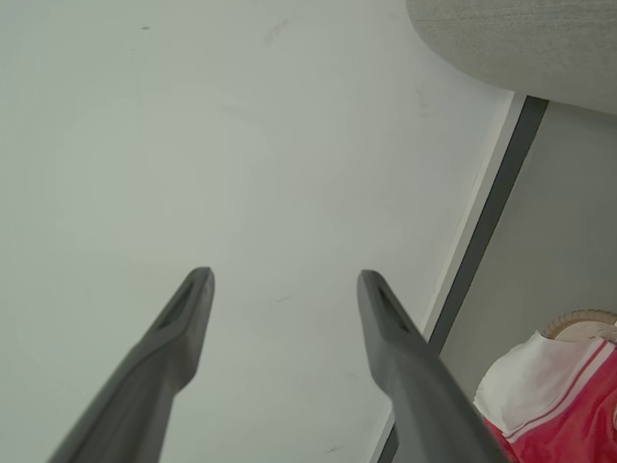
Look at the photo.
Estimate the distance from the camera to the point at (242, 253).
roughly 62.7 cm
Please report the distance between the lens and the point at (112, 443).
roughly 5.7 cm
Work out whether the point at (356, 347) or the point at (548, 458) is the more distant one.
the point at (356, 347)
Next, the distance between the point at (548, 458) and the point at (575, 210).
roughly 33.7 cm
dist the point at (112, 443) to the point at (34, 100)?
roughly 56.8 cm
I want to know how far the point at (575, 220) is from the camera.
roughly 54.1 cm
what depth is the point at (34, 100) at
roughly 47.0 cm
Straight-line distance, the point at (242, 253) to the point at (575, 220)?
roughly 50.9 cm
